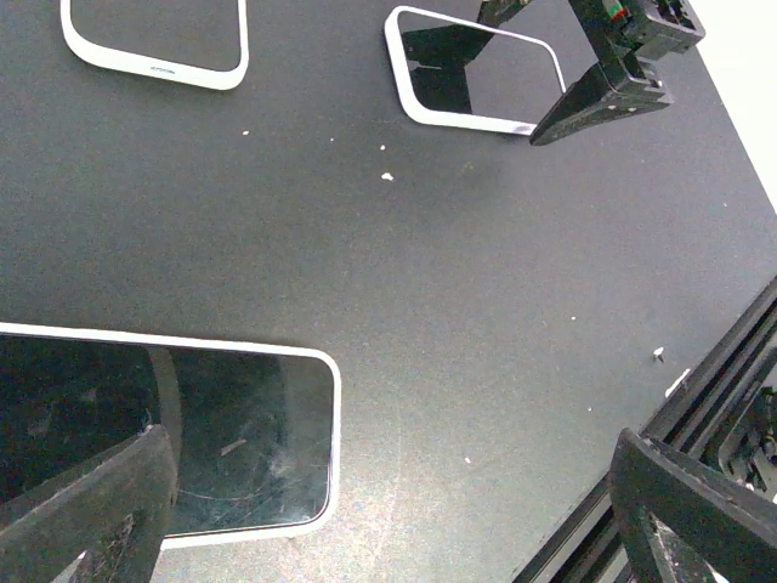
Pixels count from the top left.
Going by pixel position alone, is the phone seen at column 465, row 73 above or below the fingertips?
Above
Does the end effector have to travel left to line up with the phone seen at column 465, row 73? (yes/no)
No
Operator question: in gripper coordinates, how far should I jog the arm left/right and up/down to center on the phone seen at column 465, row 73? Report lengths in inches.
right 1.8, up 2.7
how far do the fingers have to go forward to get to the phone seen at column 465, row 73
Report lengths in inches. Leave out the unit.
11.1
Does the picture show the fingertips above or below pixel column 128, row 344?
Below
